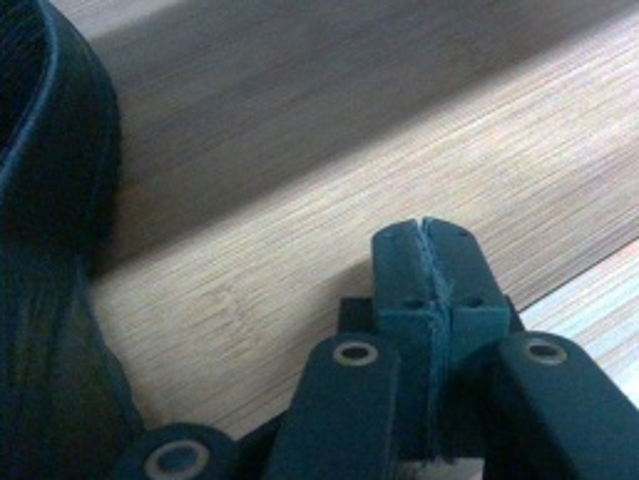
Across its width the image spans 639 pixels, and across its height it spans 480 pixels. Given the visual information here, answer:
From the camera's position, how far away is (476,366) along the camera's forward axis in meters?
0.075

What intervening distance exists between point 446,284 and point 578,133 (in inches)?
3.07

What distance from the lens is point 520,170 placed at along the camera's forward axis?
130mm

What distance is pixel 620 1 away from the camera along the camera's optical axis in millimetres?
154

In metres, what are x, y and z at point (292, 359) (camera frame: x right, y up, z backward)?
(-0.006, -0.025, -0.115)

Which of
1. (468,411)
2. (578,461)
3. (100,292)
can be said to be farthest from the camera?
(100,292)

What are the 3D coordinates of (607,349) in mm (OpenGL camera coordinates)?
(58, -22, -103)

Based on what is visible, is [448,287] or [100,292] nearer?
[448,287]

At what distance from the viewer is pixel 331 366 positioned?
0.227 ft

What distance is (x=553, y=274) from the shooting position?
0.372 ft

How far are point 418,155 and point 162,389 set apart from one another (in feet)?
0.270

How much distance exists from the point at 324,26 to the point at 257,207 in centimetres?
7.1

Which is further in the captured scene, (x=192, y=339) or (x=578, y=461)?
(x=192, y=339)

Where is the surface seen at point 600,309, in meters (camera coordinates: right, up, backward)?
(0.059, -0.015, -0.107)

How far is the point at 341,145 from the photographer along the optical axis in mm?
145

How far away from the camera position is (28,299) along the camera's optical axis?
90mm

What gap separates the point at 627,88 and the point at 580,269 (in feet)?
0.190

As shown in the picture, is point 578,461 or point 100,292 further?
point 100,292

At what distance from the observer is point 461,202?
0.419ft

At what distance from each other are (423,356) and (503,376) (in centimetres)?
1.2

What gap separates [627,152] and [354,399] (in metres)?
0.103

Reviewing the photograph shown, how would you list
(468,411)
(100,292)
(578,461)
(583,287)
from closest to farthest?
(578,461) < (468,411) < (583,287) < (100,292)

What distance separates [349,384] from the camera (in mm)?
66
